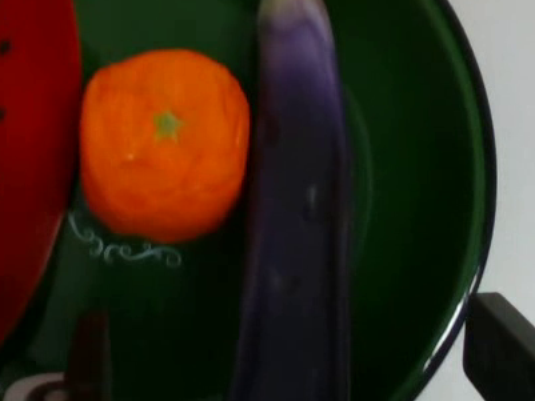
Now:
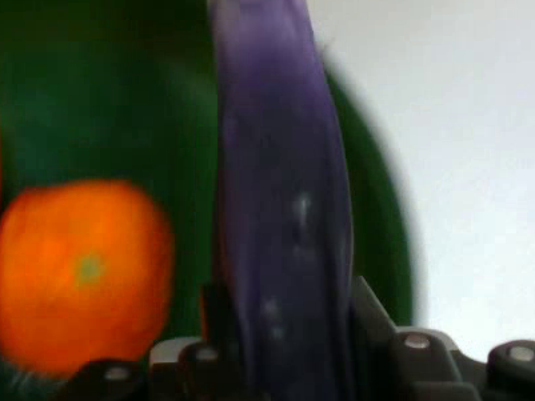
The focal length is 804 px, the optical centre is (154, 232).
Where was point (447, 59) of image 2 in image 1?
out of view
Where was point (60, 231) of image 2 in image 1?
[139, 92]
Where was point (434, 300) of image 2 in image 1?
[525, 179]
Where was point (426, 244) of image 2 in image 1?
[516, 123]
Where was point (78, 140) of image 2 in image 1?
[161, 27]
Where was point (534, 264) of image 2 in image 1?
out of view
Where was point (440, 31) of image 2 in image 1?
out of view
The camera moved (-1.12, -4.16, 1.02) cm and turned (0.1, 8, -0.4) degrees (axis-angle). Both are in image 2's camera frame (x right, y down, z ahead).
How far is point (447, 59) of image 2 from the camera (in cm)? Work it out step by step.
In image 1: out of view, so can't triangulate
Depth by eye ≈ 29.3 cm
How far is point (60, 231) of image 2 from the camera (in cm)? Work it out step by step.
In image 1: (139, 92)
Lens distortion: small
With the camera's turn undone = (139, 92) rotated by (-0.1, -8, 0.4) degrees = (27, 91)
Disparity in y = 91 - 231 = -140 px
Pixels from centre = 91 - 232 = -141 px
Depth = (focal length · move down - pixels from centre · move ahead) / disparity = (804 · (-4.16) - (-141) · 1.02) / (-140) = (-3344.64 - (-143.82)) / (-140) = -3200.82 / (-140) = 22.9 cm
